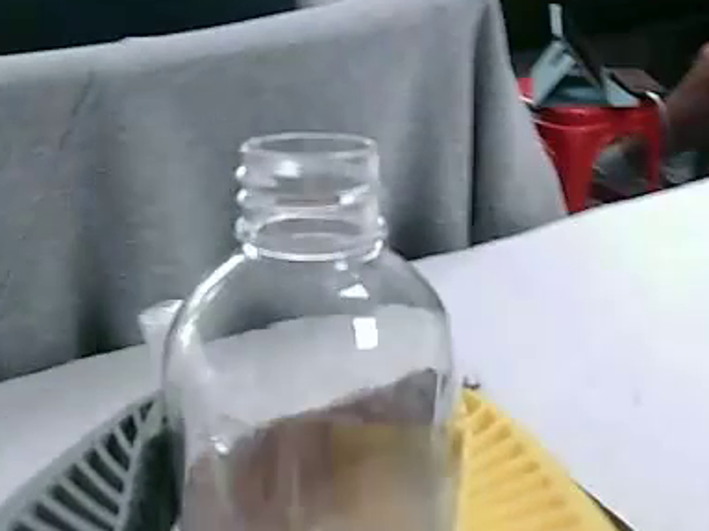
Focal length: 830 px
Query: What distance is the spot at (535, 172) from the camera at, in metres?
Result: 0.620 m.
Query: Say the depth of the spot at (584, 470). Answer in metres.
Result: 0.410 m.
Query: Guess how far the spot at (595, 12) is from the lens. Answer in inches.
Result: 74.5 in.
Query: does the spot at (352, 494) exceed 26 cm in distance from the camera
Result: No.
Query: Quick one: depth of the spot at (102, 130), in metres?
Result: 0.471 m.
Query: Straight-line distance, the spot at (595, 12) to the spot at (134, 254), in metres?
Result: 1.628 m.
